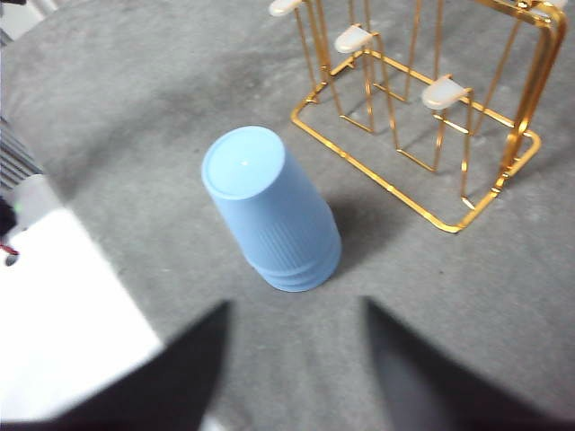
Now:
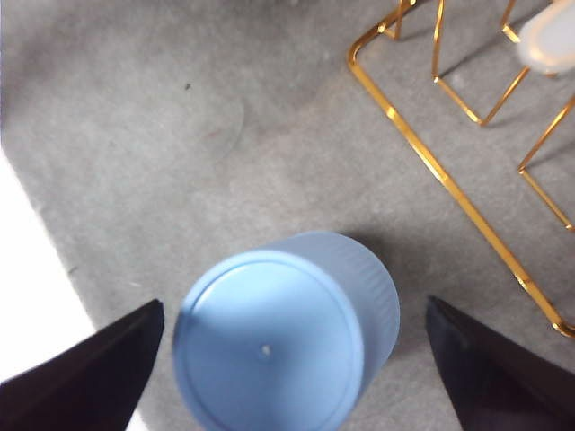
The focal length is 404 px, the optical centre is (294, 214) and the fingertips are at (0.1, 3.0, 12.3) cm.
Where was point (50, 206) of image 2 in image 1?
[105, 236]
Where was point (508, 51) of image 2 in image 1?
[380, 96]
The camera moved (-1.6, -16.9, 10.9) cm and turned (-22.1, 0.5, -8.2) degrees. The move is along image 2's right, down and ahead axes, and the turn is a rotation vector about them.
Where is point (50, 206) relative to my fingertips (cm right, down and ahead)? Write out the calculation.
Match in image 1: (105, 236)
Lens distortion: small
Corrected for the turn = (105, 236) rotated by (22.1, -0.5, 8.2) degrees = (98, 45)
Shift in y = 45 − 206 = -161 px
Pixels from centre = 45 − 214 = -169 px
Depth = (focal length × move down − pixels from centre × move ahead) / shift = (404 × (-16.9) − (-169) × 10.9) / (-161) = (-6827.6 − (-1842.1)) / (-161) = -4985.5 / (-161) = 31.0 cm
Right of the camera = (x − centre x) × depth / focal length = (50 − 294) × 31.0 / 404 = -18.7 cm
Down from the camera = (y − centre y) × depth / focal length = (206 − 214) × 31.0 / 404 = -0.6 cm
From the fingertips = (right, down, depth) − fingertips = (-18.7, -0.6, 31.0) − (0.1, 3.0, 12.3) = (-18.8, -3.6, 18.7) cm
Between the fingers? no
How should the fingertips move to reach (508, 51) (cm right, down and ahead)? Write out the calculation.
Match in image 1: (380, 96)
Lens distortion: small
Corrected for the turn = (380, 96) rotated by (22.1, -0.5, 8.2) degrees = (427, -87)
Shift in y = -87 − 51 = -138 px
Pixels from centre = -87 − 214 = -301 px
Depth = (focal length × move down − pixels from centre × move ahead) / shift = (404 × (-16.9) − (-301) × 10.9) / (-138) = (-6827.6 − (-3280.9)) / (-138) = -3546.7 / (-138) = 25.7 cm
Right of the camera = (x − centre x) × depth / focal length = (508 − 294) × 25.7 / 404 = 13.6 cm
Down from the camera = (y − centre y) × depth / focal length = (51 − 214) × 25.7 / 404 = -10.4 cm
From the fingertips = (right, down, depth) − fingertips = (13.6, -10.4, 25.7) − (0.1, 3.0, 12.3) = (13.5, -13.4, 13.4) cm
Between the fingers? no
